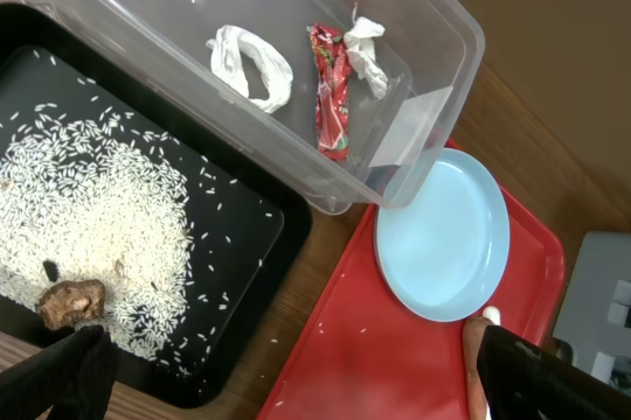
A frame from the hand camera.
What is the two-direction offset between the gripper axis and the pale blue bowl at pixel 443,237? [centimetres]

Right 16.3 centimetres, then down 13.9 centimetres.

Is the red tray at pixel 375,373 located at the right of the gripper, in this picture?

Yep.

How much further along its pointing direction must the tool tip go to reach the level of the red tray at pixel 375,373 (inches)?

Around 7.9 inches.

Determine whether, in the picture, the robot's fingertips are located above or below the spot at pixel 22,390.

Above.

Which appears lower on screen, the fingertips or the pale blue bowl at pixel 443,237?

The fingertips.

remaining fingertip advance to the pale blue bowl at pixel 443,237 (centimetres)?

Around 29.5 centimetres.

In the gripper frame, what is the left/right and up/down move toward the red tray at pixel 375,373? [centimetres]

Right 8.0 centimetres, then down 24.5 centimetres.

